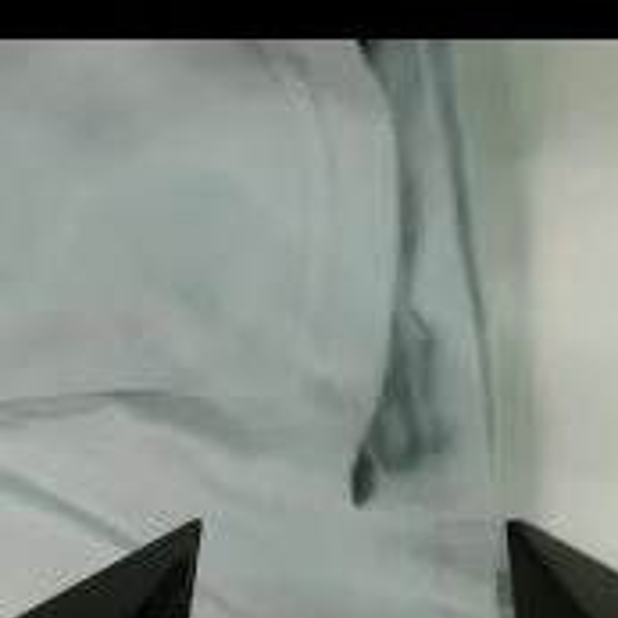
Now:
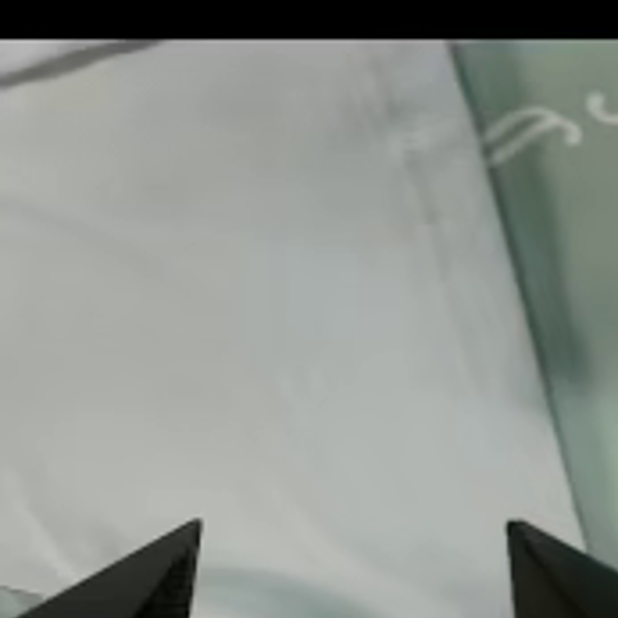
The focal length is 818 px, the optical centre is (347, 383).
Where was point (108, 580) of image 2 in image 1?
on the gripper
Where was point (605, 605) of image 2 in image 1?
on the gripper
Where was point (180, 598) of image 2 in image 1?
on the gripper
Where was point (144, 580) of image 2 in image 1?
on the gripper
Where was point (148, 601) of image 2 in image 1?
on the gripper
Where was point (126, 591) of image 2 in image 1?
on the gripper
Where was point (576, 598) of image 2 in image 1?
on the gripper
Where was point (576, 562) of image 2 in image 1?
on the gripper
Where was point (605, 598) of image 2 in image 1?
on the gripper
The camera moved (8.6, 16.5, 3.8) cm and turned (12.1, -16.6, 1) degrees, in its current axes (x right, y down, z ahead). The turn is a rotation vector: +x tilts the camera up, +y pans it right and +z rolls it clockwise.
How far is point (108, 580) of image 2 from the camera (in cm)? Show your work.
Same point in image 1: it moves with the camera, so can't triangulate
Depth ≈ 15.5 cm
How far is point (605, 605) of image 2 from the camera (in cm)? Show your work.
Same point in image 1: it moves with the camera, so can't triangulate
Depth ≈ 14.5 cm
